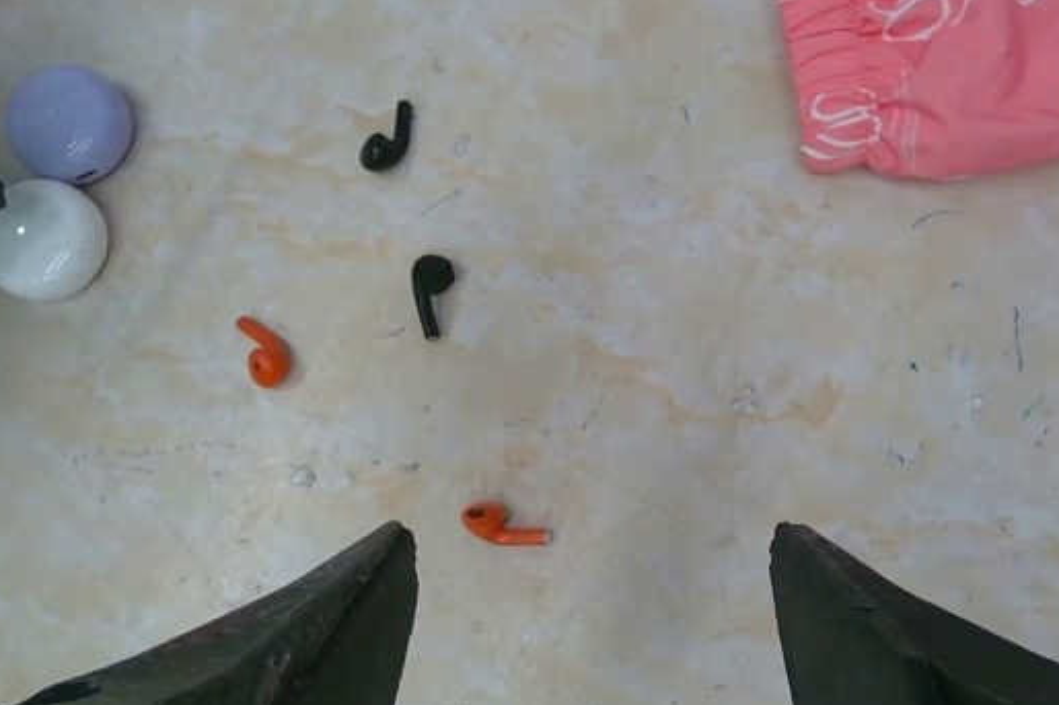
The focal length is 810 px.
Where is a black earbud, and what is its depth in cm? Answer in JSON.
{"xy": [434, 272], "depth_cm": 30.9}
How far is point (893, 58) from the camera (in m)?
0.287
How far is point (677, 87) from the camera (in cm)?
32.0
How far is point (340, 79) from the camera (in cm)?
33.5
